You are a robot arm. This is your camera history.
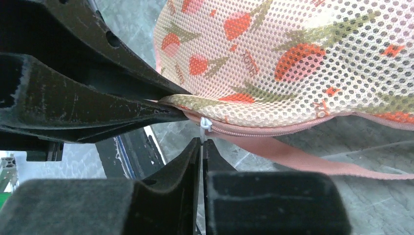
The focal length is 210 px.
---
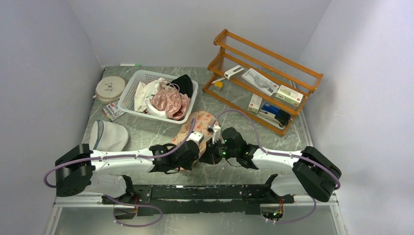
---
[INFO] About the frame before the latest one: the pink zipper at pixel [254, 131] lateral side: right
